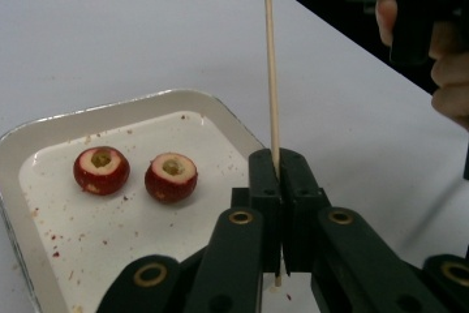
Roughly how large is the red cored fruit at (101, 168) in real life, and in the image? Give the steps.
Physical size ~ 2.8 cm
Edge pixels: (101, 146), (101, 194)
Apparent size = 194 - 146 = 48 px
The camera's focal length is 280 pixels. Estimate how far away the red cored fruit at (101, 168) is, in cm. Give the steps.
Depth = focal length * physical size / apparent size = 280 * 2.8 / 48 = 16.3 cm
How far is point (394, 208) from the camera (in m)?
0.228
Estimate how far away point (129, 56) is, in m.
0.272
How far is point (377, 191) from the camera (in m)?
0.237
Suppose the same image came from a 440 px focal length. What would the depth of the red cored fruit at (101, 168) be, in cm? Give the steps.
Depth = focal length * physical size / apparent size = 440 * 2.8 / 48 = 25.7 cm
